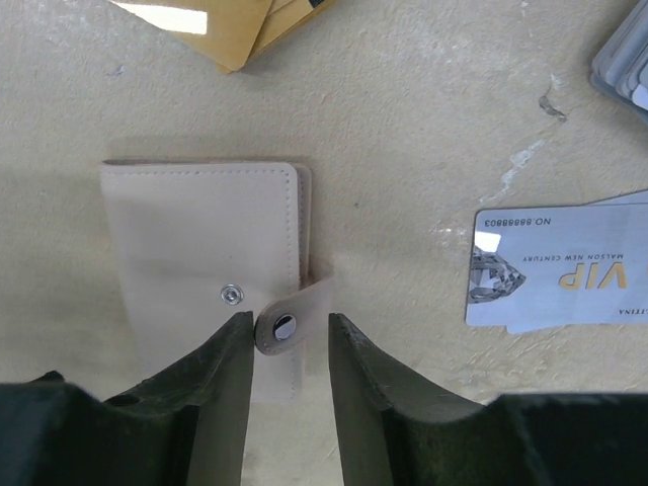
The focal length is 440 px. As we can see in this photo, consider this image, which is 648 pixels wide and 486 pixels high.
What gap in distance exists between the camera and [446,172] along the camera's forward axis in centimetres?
17.0

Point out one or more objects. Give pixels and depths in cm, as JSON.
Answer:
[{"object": "card holder", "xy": [198, 243], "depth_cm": 16.4}, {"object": "silver VIP card", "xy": [588, 273], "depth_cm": 18.5}]

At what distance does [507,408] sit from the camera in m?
0.034

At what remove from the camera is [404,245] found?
0.182 metres

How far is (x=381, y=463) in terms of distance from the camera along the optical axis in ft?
0.206

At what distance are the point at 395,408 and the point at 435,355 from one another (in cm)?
14.5

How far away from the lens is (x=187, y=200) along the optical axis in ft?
0.516

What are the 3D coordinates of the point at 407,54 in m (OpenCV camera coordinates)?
(0.028, -0.065, 0.153)

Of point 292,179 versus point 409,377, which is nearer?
point 409,377

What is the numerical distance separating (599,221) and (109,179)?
0.611 ft

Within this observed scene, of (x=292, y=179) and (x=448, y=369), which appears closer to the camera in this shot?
(x=292, y=179)

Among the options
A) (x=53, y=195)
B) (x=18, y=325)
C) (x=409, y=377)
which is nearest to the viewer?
(x=409, y=377)

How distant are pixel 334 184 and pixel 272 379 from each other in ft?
0.279

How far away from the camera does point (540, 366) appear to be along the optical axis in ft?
0.677

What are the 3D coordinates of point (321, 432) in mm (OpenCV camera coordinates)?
(-2, 98, 226)

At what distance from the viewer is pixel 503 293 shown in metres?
0.190

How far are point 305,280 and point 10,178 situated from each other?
5.04 inches

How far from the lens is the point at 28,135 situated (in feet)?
0.540
